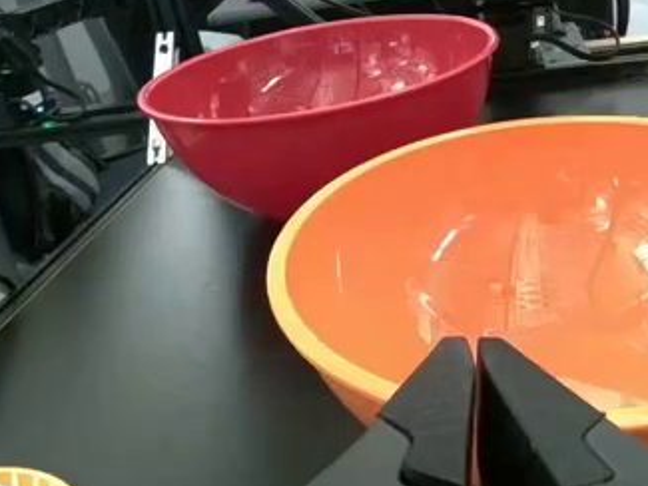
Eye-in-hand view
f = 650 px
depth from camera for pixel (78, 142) 90.9 cm
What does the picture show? A gripper's dark jaws are over an orange bowl, with a red bowl behind it on a black surface.
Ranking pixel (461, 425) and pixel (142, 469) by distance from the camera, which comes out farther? pixel (142, 469)
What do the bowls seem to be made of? Shiny plastic
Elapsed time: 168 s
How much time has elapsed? 168 s
